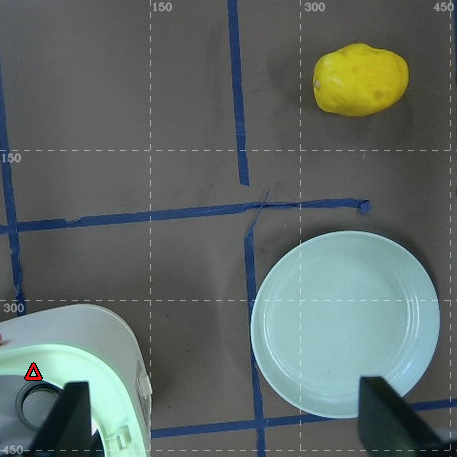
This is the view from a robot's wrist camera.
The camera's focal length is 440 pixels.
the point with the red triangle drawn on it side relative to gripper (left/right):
Left.
